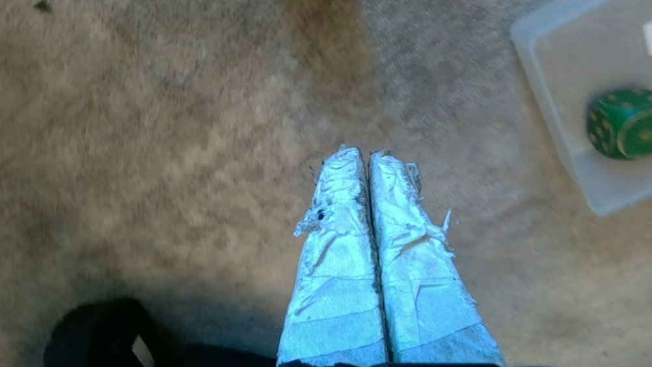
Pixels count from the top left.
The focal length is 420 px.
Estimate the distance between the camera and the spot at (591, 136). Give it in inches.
15.4 inches
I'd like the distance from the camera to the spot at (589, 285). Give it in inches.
19.3 inches
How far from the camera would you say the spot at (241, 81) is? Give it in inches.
15.4 inches
